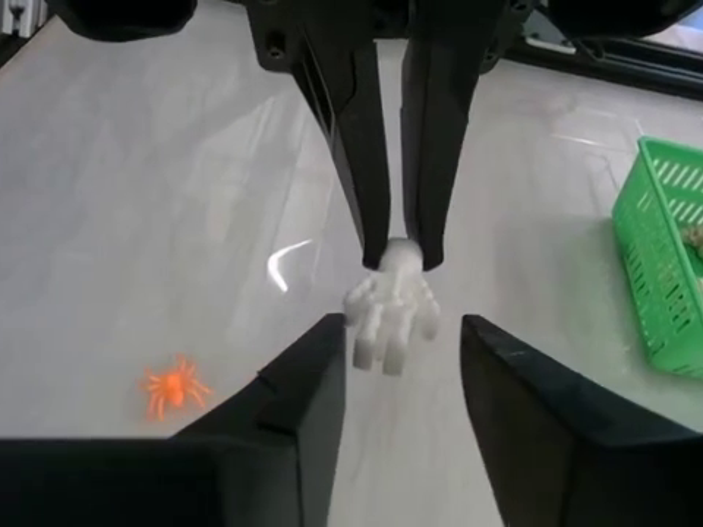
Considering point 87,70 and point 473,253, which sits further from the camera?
point 87,70

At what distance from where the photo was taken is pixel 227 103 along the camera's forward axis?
1.138 ft

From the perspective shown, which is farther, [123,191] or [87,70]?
[87,70]

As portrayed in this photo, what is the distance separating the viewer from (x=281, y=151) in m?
0.33

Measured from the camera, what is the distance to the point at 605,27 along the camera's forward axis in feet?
0.51

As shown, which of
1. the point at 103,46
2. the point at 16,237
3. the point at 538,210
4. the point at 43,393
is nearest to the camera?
the point at 43,393

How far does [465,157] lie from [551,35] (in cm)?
19.7

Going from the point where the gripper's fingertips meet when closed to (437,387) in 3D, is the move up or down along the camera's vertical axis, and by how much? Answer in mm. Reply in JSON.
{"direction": "down", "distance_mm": 43}

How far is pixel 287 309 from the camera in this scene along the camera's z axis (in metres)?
0.25

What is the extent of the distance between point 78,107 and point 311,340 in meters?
0.31

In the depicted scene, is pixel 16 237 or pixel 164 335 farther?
pixel 16 237

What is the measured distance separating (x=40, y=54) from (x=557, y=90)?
424mm

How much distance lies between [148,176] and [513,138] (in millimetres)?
269

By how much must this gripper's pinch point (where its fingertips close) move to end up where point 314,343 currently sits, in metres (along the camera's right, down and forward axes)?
(-0.021, -0.004, -0.020)

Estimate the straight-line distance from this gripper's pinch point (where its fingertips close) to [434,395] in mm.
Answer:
136

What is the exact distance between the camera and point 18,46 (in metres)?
0.35

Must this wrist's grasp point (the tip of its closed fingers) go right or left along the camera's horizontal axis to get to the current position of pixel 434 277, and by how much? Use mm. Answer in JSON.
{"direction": "right", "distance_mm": 34}

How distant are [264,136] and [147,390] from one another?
0.19 metres

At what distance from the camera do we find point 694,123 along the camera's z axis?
437 millimetres

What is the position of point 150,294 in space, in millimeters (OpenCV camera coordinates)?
(-101, 16, 244)

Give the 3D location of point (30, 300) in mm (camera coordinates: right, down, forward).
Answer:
(-154, 18, 233)

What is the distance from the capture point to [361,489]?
0.20 m

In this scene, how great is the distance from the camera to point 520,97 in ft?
1.36

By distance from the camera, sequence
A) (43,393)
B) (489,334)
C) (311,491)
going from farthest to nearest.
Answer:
(43,393)
(489,334)
(311,491)

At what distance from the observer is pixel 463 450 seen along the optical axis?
8.64 inches

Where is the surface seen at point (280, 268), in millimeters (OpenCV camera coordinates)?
(-39, 3, 266)

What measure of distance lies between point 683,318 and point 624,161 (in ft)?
0.63
